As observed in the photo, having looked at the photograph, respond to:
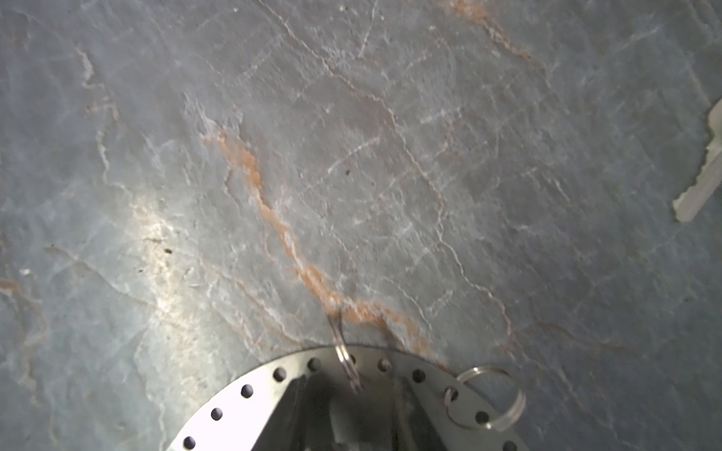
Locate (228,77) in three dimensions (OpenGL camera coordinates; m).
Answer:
(-0.049, 0.051, -0.109)

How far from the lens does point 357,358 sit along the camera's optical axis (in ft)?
0.334

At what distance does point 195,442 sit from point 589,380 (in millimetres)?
131

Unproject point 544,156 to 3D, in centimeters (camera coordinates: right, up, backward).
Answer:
(6.6, 2.3, -11.4)

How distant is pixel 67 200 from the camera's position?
0.332ft

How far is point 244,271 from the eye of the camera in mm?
103

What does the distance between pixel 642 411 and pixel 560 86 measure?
0.353 feet

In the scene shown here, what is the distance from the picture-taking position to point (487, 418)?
0.103 m

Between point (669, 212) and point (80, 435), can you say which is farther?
point (669, 212)

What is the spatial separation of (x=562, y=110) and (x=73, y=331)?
18.5 cm

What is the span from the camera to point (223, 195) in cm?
10.5

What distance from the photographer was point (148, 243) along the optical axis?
0.101 metres

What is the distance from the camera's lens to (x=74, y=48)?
0.107 metres

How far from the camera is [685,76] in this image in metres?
0.120

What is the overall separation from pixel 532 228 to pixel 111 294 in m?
0.146

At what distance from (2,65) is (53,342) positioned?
0.312 ft

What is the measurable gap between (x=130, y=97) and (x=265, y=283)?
0.261 ft

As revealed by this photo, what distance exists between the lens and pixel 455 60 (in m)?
0.116

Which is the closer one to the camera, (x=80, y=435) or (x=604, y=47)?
(x=80, y=435)

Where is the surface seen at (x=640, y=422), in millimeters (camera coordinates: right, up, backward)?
(92, -61, -106)
